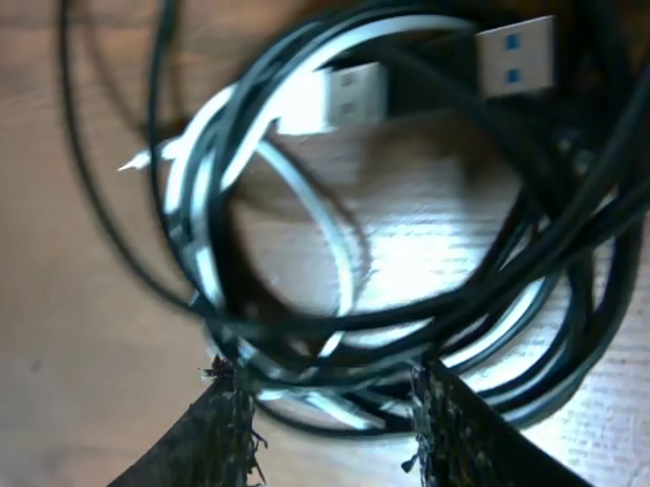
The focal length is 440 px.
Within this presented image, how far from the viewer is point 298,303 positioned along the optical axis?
0.499ft

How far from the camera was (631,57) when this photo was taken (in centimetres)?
9.4

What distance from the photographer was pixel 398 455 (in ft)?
0.537

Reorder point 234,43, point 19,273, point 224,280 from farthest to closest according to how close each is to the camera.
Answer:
1. point 19,273
2. point 224,280
3. point 234,43

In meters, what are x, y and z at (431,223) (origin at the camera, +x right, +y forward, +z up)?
(0.030, 0.125, 0.006)

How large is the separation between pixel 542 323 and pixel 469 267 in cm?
2.6

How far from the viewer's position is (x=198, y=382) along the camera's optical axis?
188 millimetres

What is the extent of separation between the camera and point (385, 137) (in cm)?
12.0

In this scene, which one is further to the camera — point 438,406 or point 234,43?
point 234,43

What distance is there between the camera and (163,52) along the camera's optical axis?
0.438 ft

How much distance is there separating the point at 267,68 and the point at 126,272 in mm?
114

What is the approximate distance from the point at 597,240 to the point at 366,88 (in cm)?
6.0

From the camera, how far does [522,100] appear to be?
0.096 meters

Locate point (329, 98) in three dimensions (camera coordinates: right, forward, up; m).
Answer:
(0.001, 0.102, 0.034)

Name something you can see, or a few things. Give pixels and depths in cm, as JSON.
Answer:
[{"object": "silver plug", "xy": [516, 56], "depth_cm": 8.8}, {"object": "white plug", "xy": [344, 95], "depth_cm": 10.2}]

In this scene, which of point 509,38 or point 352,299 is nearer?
point 509,38

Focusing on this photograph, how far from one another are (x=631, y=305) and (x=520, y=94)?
2.55 inches

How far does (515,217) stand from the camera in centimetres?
11.6
